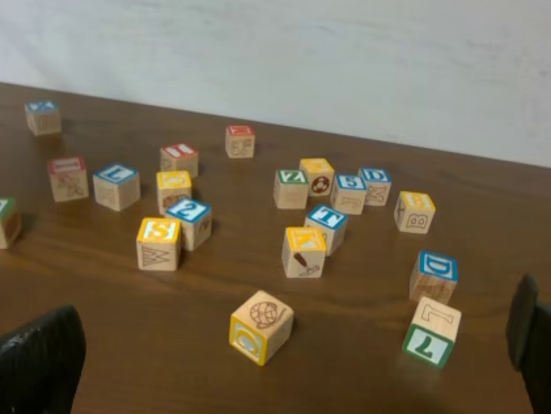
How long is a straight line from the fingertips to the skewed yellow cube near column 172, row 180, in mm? 324 mm
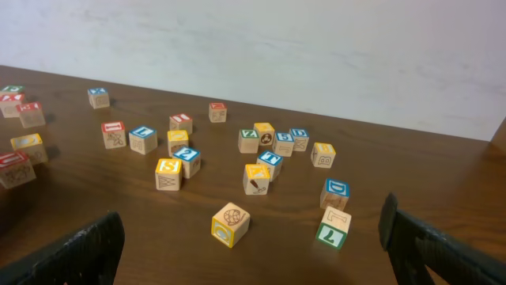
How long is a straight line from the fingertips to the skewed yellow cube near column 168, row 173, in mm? 250 mm
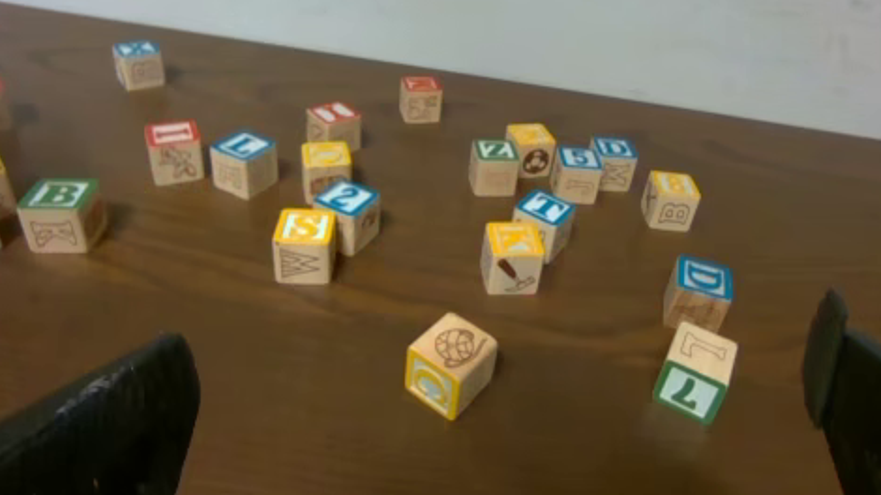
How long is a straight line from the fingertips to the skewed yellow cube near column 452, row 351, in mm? 183 mm
